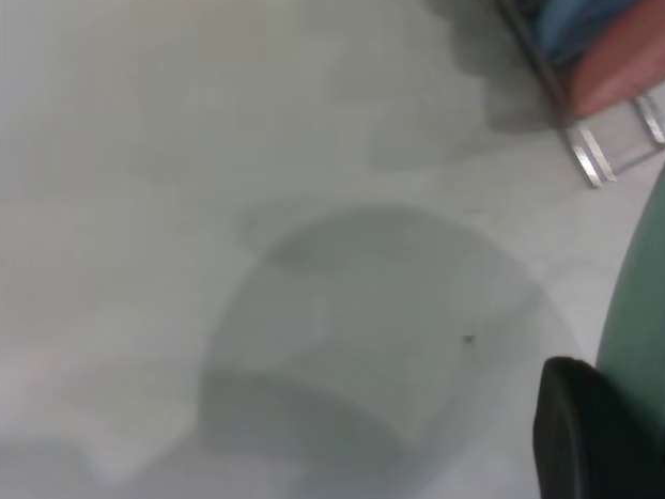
In this image, the depth of the spot at [512, 44] is roughly 37.6 centimetres.
Measured from the camera, the farther of the spot at [180, 395] and the spot at [513, 254] is the spot at [513, 254].
Subtracting the depth of the spot at [51, 53] from that of the spot at [484, 185] gives 9.3 centimetres.
The distance from the spot at [513, 254] to the spot at [484, 185] is 3.8 centimetres.
From the lens, the spot at [355, 313] is about 27.3 centimetres away.
Looking through the camera, the spot at [414, 287] is about 29.2 centimetres away.
